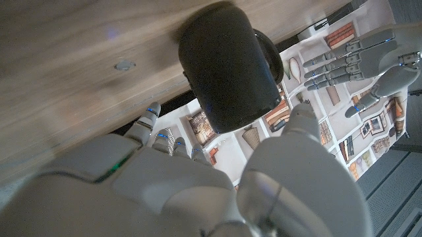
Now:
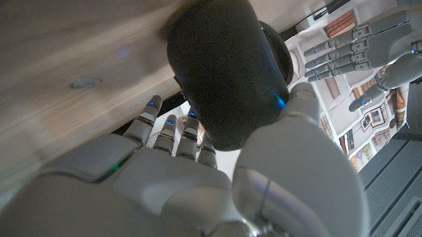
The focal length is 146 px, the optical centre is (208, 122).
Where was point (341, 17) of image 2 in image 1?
[341, 28]
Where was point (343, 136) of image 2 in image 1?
[343, 142]
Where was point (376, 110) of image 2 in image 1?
[376, 118]
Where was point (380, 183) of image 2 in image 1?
[382, 193]
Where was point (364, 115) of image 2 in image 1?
[363, 122]
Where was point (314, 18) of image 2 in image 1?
[315, 28]
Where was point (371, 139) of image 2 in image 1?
[371, 147]
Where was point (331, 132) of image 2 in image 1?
[331, 137]
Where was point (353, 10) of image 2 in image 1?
[352, 22]
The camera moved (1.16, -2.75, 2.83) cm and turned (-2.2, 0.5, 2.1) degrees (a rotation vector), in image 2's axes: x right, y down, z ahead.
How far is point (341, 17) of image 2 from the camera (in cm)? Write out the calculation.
Match in image 1: (341, 28)
Lens distortion: small, but non-square pixels can throw off triangulation
Estimated depth ≈ 77.2 cm
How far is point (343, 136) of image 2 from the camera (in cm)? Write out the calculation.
Match in image 1: (343, 142)
Lens distortion: small
Corrected for the turn = (343, 142) rotated by (2.2, -0.5, -2.1) degrees = (341, 131)
Disparity in y = 131 - 136 = -5 px, too small to triangulate
Estimated depth ≈ 78.8 cm
